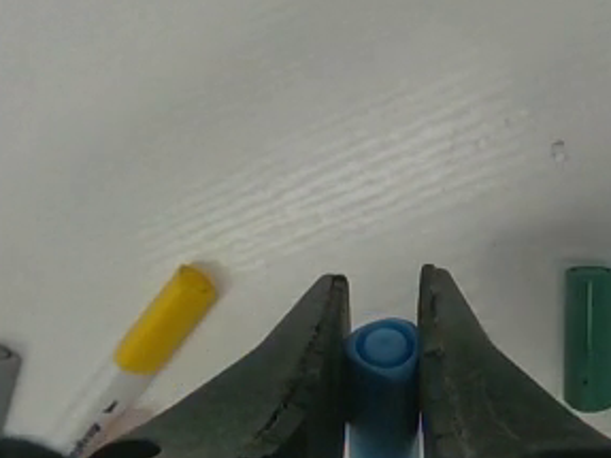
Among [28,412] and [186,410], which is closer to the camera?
[186,410]

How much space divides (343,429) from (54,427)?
0.150 meters

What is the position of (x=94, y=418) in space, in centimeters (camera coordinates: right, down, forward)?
(-5.6, 5.1, 23.8)

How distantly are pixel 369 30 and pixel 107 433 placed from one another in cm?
12.9

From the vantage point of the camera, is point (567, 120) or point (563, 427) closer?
point (563, 427)

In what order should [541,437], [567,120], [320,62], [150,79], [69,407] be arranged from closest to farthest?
1. [541,437]
2. [567,120]
3. [320,62]
4. [150,79]
5. [69,407]

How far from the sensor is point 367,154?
0.665 ft

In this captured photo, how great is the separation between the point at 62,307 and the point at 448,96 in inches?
4.94

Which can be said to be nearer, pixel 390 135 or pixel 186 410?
pixel 186 410

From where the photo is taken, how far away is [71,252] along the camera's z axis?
9.58 inches

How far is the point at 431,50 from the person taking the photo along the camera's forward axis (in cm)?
19.3

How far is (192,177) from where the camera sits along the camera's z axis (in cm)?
22.4

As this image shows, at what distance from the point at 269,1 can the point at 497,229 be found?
8.0 cm

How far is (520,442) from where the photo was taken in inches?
2.96

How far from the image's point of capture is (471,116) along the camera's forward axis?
19.1cm

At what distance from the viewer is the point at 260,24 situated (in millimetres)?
211

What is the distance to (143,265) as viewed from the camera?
0.767 feet

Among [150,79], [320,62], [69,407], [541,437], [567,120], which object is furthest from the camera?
[69,407]

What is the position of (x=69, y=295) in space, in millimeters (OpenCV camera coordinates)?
(-65, 18, 245)

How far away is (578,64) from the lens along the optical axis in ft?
0.587

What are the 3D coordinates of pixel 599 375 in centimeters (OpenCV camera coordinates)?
(6.4, 3.2, 17.8)

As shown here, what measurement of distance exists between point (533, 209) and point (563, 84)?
29mm

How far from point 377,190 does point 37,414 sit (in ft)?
0.407
